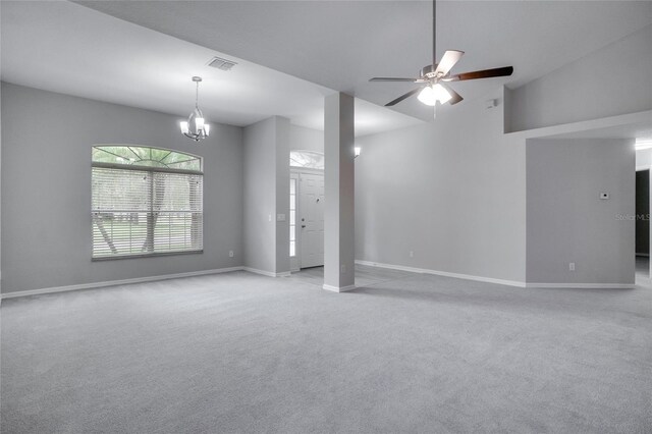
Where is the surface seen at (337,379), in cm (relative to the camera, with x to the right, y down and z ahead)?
(8, 117, 253)

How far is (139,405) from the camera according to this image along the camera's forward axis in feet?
7.17

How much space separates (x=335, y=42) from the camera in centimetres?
404

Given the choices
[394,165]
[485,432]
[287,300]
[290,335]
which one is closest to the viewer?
[485,432]

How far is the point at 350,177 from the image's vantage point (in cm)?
545

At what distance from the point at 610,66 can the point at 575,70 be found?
440 mm

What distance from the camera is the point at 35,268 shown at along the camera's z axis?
16.6 ft

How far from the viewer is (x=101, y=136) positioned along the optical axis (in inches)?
222

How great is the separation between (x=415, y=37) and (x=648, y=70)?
3.38 m

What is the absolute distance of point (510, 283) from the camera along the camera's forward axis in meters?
5.80

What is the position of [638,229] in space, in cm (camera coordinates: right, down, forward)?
(848, 35, 950)

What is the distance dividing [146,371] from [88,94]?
461cm

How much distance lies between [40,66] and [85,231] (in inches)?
95.6

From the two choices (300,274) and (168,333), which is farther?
(300,274)

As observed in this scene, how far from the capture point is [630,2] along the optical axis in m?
4.20

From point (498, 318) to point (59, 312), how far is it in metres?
5.17

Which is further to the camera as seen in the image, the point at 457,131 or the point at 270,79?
the point at 457,131

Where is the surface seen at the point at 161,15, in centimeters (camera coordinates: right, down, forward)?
(-154, -188, 327)

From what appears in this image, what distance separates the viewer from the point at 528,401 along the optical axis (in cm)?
224

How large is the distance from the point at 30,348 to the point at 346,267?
3743 millimetres

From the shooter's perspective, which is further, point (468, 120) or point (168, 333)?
point (468, 120)

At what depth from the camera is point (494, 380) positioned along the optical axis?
2.52 metres

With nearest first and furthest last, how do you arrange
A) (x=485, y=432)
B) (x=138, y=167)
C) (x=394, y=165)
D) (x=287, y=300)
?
1. (x=485, y=432)
2. (x=287, y=300)
3. (x=138, y=167)
4. (x=394, y=165)
